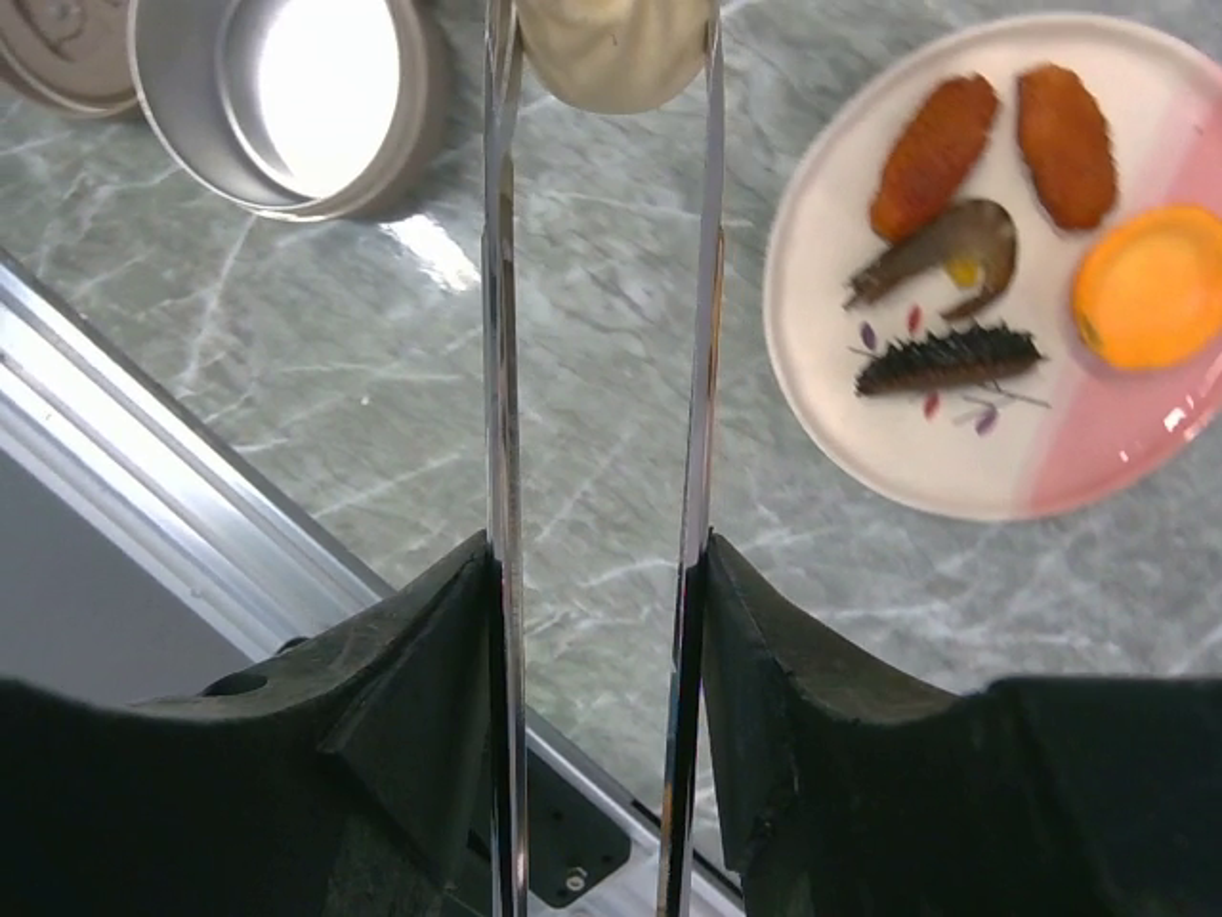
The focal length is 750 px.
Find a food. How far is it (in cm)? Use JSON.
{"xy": [936, 153], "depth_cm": 29.9}
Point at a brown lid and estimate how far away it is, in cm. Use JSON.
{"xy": [62, 46], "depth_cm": 33.9}
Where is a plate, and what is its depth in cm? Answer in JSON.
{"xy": [1041, 444], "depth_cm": 33.9}
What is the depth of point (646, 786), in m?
0.429
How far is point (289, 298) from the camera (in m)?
0.369
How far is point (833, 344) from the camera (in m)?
0.337
